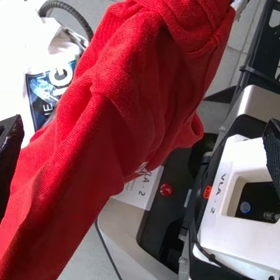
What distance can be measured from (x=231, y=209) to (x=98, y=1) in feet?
2.695

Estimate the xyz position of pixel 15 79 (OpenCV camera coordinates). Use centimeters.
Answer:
(-23.8, -11.5, 61.9)

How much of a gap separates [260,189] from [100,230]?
0.333m

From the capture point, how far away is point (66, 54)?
63.5cm

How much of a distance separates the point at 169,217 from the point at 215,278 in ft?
0.800

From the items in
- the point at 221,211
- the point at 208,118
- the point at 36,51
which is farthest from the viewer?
the point at 208,118

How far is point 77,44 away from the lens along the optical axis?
25.74 inches

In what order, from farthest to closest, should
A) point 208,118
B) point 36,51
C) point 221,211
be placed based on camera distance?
point 208,118, point 36,51, point 221,211

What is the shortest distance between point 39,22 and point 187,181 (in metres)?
0.446

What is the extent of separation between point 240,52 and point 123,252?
73.8 cm

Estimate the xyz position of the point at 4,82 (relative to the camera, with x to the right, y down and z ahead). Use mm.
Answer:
(-262, -110, 625)

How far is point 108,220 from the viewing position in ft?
2.269

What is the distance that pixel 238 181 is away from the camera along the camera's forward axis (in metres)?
0.475

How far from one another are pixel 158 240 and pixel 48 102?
0.365 m

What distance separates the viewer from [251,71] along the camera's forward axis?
543 millimetres

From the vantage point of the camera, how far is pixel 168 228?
719 mm

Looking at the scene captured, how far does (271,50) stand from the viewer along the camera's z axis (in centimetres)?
55.7

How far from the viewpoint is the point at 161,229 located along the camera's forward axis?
2.336 feet

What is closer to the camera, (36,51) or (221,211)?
(221,211)

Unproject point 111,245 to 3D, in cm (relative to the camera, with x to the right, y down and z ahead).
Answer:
(-6.0, 21.8, 68.7)

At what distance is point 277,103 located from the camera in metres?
0.536
